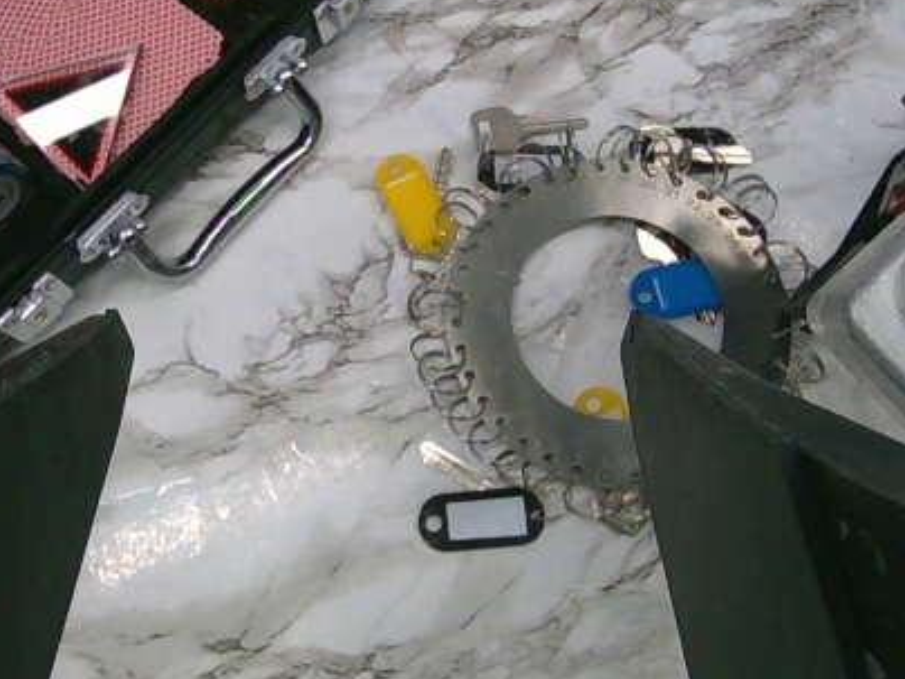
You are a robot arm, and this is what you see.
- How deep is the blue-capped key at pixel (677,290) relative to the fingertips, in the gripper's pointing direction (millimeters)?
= 132
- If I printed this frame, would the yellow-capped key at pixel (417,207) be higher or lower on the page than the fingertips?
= Higher
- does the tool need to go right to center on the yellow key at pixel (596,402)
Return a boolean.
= True
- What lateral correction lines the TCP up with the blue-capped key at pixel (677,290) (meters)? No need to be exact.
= right: 0.12
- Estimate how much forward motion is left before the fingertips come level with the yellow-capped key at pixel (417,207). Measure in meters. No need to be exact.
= 0.17
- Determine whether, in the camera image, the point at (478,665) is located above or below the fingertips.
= Below
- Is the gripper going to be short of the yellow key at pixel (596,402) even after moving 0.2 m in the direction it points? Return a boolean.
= False
